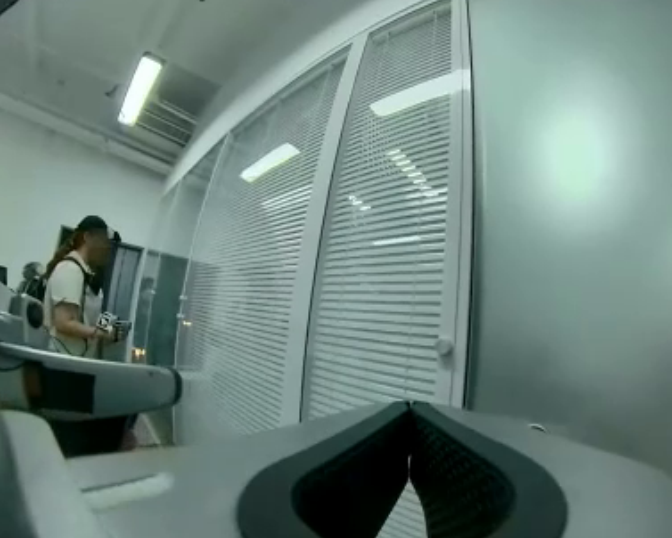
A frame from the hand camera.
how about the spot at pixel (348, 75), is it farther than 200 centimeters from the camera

No

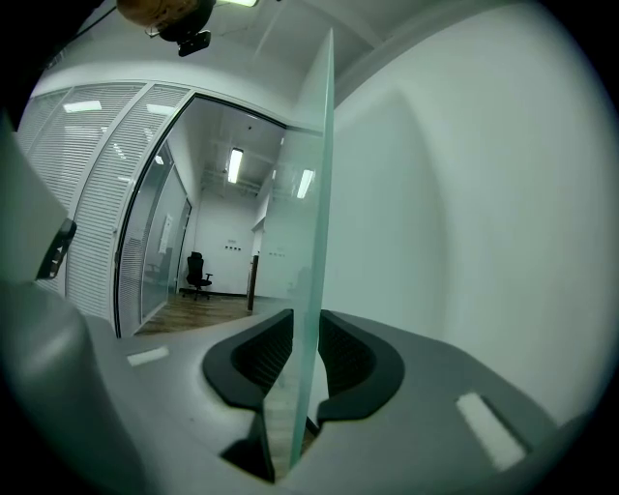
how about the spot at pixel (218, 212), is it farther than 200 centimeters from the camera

Yes

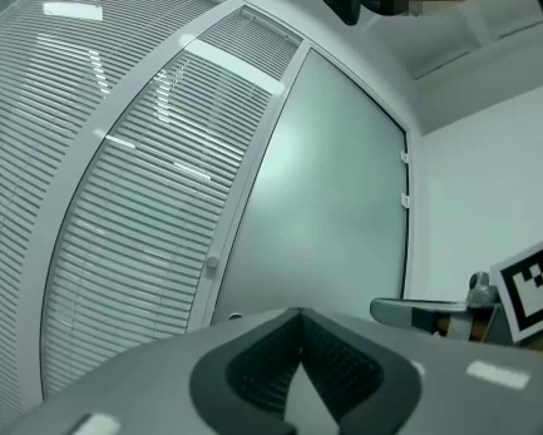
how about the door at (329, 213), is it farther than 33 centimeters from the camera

Yes

